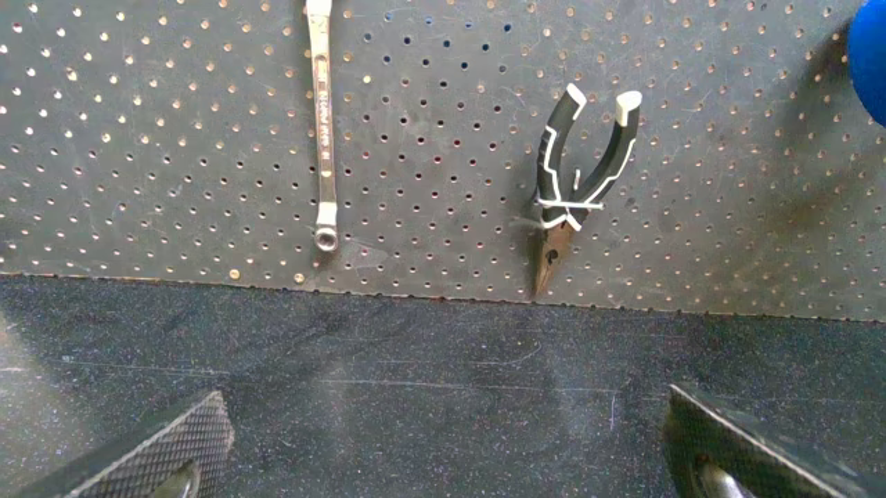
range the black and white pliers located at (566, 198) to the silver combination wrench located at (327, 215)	7.1 inches.
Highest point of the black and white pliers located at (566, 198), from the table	6.9 inches.
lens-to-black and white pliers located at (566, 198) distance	13.4 inches.
